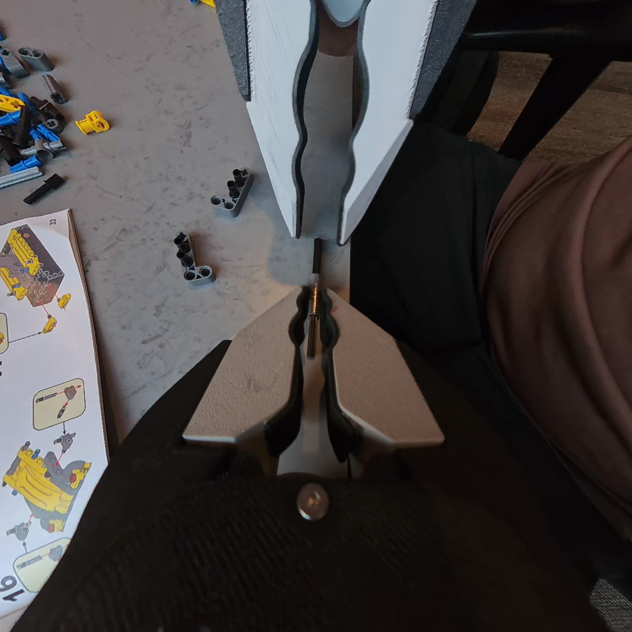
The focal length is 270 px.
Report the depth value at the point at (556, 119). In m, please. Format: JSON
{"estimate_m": 0.330}
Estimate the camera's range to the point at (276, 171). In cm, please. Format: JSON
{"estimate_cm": 13.0}
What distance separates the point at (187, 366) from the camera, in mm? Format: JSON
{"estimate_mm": 140}
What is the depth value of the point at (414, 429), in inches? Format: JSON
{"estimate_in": 2.6}
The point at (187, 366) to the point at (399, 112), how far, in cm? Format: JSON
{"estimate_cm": 15.3}
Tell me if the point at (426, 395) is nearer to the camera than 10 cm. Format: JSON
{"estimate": true}
